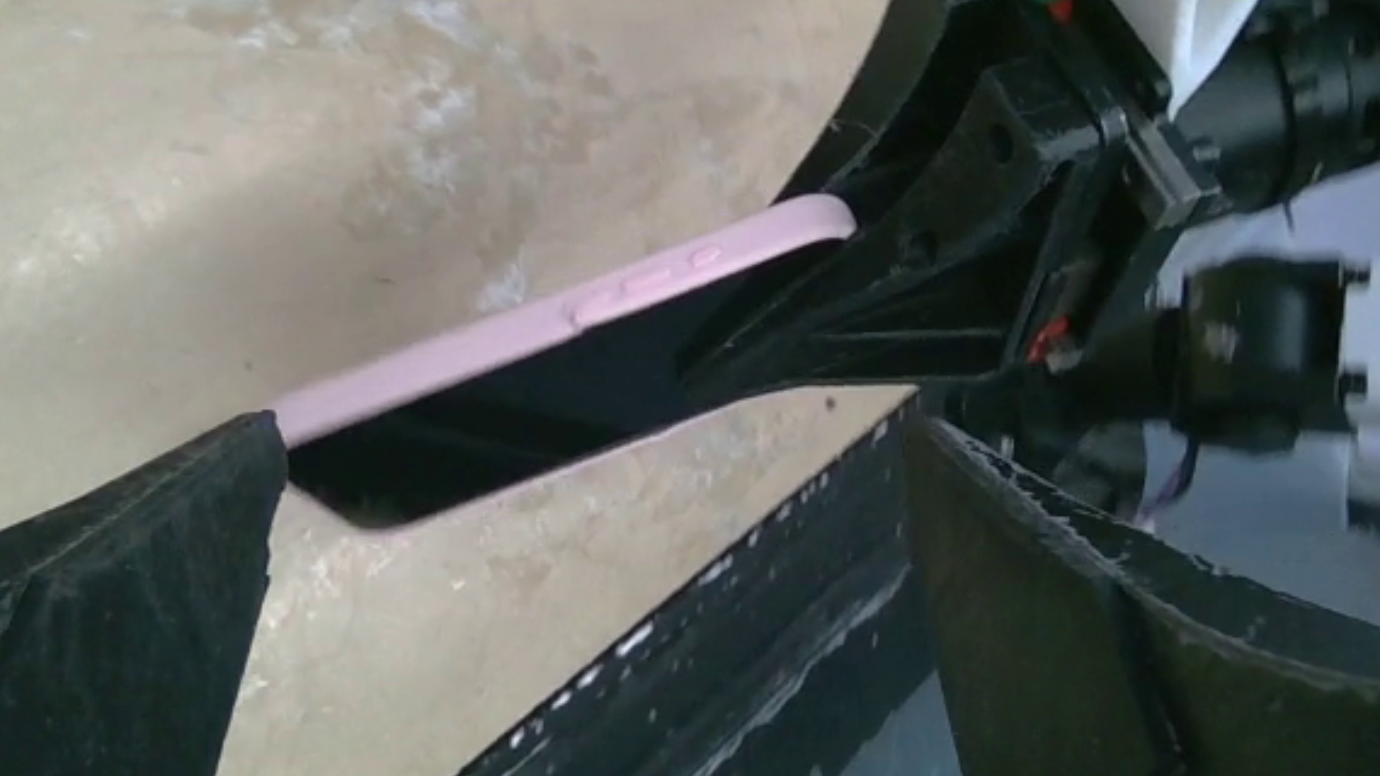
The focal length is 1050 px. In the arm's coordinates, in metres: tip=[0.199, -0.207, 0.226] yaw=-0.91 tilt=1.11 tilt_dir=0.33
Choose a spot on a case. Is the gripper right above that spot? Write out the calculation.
Case: pixel (573, 364)
Spot straight below the gripper: (373, 436)
Gap right in the picture: about 0.041 m
Gap up in the picture: about 0.016 m
Picture right, in the arm's axes = (cos(yaw), sin(yaw)) = (cos(-0.91), sin(-0.91)) = (0.614, -0.790)
Picture up, in the arm's axes = (-sin(yaw), cos(yaw)) = (0.790, 0.614)
Move = gap right * picture right + gap up * picture up = 0.041 * (0.614, -0.790) + 0.016 * (0.790, 0.614) = (0.038, -0.023) m
New position = tip + move = (0.199, -0.207) + (0.038, -0.023) = (0.237, -0.230) m
Length of the move = sqrt(0.038^2 + (-0.023)^2) = 0.044 m
Lined up (within 0.02 m)? 0.044 >= 0.02, so no
